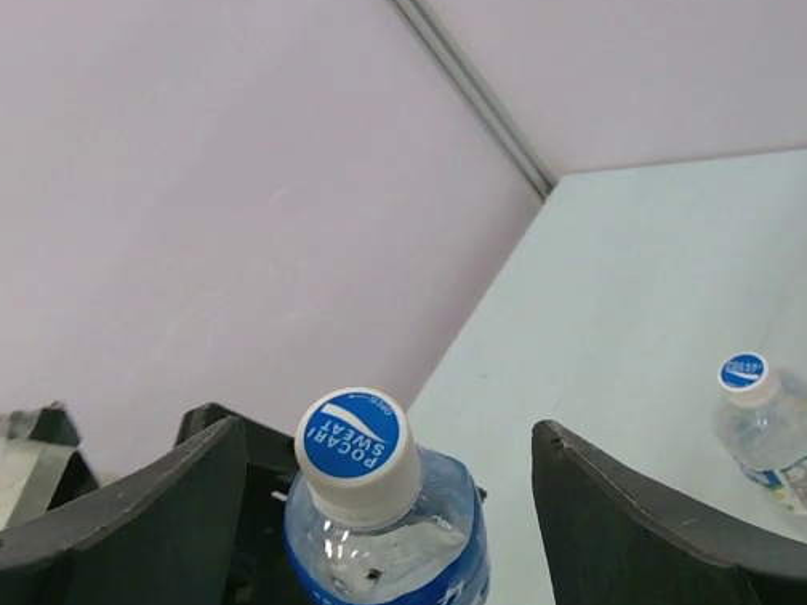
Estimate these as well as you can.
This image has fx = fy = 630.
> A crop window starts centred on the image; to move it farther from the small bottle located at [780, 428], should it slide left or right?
left
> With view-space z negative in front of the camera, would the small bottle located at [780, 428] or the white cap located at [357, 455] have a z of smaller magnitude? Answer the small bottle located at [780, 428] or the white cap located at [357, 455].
the white cap
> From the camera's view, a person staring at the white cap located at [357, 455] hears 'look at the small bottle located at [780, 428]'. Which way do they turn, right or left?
right
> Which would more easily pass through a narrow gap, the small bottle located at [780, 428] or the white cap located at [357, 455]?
the white cap
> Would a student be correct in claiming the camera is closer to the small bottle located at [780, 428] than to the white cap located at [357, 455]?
no
